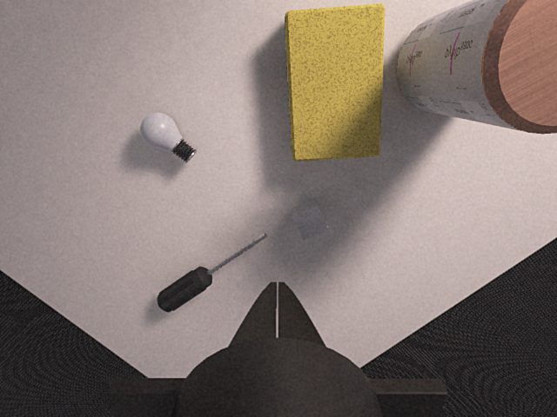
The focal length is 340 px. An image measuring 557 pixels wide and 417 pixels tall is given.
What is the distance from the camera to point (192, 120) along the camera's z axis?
267 mm

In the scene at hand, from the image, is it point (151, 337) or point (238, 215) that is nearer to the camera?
point (238, 215)

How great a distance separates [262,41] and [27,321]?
1.697 metres

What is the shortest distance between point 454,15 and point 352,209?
154 millimetres

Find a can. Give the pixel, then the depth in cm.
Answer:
(486,64), 14.2 cm

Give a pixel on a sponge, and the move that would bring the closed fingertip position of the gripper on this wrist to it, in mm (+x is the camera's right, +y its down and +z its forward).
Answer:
(335, 81), offset (39, -127, 49)

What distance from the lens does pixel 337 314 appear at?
1.079ft

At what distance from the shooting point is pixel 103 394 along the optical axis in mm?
1589

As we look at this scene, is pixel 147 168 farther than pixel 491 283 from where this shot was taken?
No

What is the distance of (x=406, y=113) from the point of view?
10.39 inches

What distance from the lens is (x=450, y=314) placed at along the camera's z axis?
4.663ft

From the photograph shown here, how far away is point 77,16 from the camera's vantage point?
243 millimetres

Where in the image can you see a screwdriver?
[195,281]

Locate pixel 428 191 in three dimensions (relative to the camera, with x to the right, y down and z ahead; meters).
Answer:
(0.124, -0.014, 0.285)

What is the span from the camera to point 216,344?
1.122 ft

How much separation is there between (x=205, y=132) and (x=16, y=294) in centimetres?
156.8

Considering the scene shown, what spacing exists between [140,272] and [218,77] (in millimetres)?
185

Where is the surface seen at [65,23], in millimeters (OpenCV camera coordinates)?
(-151, -131, 244)

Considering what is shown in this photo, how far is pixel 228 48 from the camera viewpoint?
0.816 ft

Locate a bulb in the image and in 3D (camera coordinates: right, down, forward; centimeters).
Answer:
(164, 135), at (-8.2, -5.2, 24.8)

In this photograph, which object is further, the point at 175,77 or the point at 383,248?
the point at 383,248
